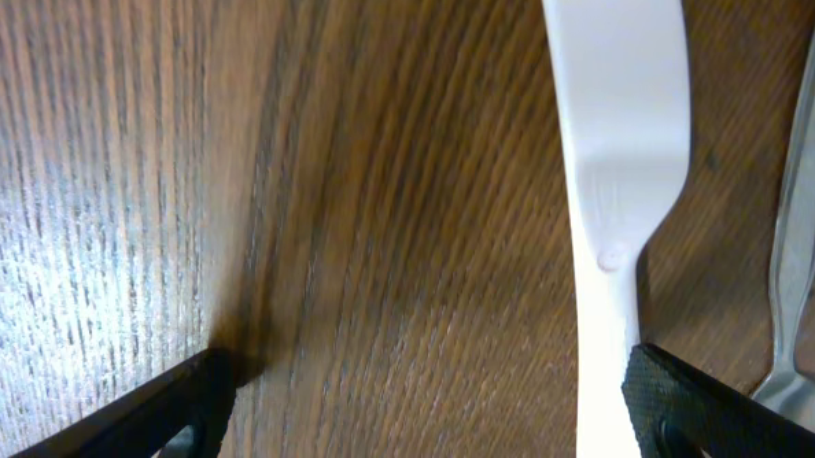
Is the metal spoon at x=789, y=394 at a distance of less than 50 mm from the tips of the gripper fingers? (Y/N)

N

